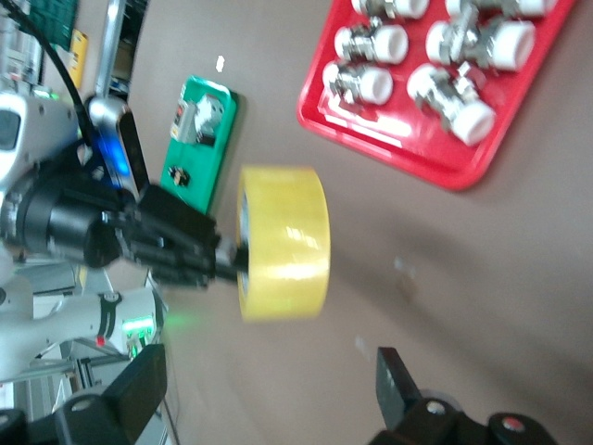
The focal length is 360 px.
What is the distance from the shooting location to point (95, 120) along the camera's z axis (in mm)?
306

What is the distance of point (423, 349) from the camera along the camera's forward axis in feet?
1.417

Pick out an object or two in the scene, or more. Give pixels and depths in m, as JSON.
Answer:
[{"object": "tape", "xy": [283, 241], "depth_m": 0.272}]

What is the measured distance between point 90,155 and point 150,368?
0.831 feet

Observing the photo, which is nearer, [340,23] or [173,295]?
[340,23]

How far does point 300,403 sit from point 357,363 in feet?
0.481

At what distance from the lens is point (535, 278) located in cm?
35.1

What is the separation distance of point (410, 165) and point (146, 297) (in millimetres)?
868

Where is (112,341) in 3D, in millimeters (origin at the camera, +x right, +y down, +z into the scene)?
(-511, 323, 976)

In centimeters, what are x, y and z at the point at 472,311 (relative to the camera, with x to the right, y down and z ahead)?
(19.1, 9.7, 39.3)

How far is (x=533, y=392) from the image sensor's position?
345mm

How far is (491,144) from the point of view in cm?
36.0

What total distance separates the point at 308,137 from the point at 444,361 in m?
0.394

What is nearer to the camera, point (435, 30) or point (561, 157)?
point (561, 157)

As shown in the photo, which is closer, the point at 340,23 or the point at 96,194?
the point at 96,194

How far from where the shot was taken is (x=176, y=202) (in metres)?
0.313

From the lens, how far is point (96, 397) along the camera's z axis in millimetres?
115

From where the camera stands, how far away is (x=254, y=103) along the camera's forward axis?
739 millimetres
